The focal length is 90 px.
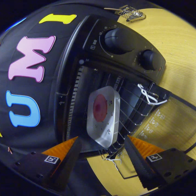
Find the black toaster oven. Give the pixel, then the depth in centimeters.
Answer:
(79, 54), 7.5 centimeters

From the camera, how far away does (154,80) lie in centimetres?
13.0

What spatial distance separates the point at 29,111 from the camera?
51.0cm

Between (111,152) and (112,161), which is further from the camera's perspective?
(112,161)

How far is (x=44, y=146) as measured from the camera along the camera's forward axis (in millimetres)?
588

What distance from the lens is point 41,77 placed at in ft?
1.589

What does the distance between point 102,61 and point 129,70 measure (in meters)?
0.039

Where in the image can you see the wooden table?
(194, 62)

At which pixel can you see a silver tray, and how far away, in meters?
(105, 128), 0.197 meters

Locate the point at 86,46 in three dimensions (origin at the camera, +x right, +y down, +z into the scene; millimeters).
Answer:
(-12, -58, 72)

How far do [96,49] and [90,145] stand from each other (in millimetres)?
269

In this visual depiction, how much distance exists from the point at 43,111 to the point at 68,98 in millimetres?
596

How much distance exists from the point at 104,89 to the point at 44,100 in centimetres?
50.4

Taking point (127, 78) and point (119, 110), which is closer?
point (127, 78)

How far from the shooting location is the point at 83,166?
54.3 cm

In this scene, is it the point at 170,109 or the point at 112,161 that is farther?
the point at 112,161

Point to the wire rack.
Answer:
(133, 109)

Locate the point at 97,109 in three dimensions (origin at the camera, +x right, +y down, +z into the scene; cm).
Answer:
(-0.2, 3.5, 24.5)

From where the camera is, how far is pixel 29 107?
501 millimetres

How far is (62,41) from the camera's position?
17.35 inches

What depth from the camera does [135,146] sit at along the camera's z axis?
3.67 inches
